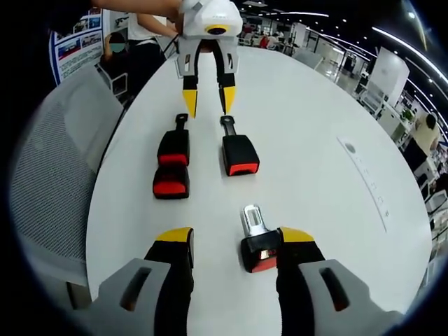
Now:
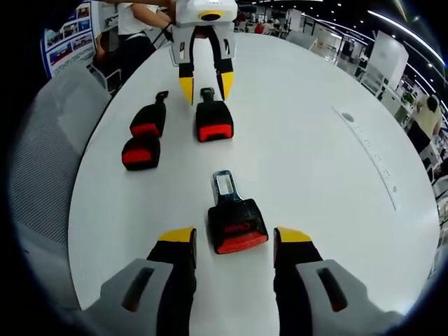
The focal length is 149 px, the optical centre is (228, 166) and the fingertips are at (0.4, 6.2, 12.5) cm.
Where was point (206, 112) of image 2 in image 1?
[234, 147]
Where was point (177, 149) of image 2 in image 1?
[206, 181]
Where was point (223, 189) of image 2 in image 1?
[252, 221]
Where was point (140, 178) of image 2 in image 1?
[171, 207]
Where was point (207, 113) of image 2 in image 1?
[235, 148]
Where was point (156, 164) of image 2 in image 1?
[187, 195]
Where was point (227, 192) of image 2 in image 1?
[256, 224]
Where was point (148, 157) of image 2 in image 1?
[182, 190]
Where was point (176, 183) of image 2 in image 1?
[208, 214]
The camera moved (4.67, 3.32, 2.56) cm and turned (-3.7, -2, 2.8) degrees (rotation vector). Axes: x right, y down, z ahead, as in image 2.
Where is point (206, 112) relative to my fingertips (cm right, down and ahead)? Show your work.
Match in image 1: (234, 147)
Lens distortion: small
Corrected for the turn = (234, 147) rotated by (3.7, 2, -2.8) degrees = (238, 137)
Parallax in x = 238 - 206 = 32 px
Pixels from centre = 238 - 228 = 10 px
Depth = (focal length · move right - pixels from centre · move ahead) / parallax = (149 · 4.67 - 10 · 2.56) / 32 = (695.83 - 25.6) / 32 = 670.23 / 32 = 20.9 cm
Right of the camera ≈ -3.3 cm
Down from the camera ≈ -8.1 cm
Offset = (right, down, depth) - fingertips = (-3.3, -8.1, 20.9) - (0.4, 6.2, 12.5) = (-3.7, -14.3, 8.4) cm
Would closing now pinch that exact spot? no
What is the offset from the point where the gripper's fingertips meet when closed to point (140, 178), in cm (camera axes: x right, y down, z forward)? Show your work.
Match in image 1: (171, 207)
Lens distortion: too large to triangulate
Estimated depth ≈ 17.3 cm
Right of the camera ≈ -11.8 cm
Down from the camera ≈ 1.6 cm
Offset = (right, down, depth) - fingertips = (-11.8, 1.6, 17.3) - (0.4, 6.2, 12.5) = (-12.2, -4.6, 4.8) cm
Would closing now pinch that exact spot? no
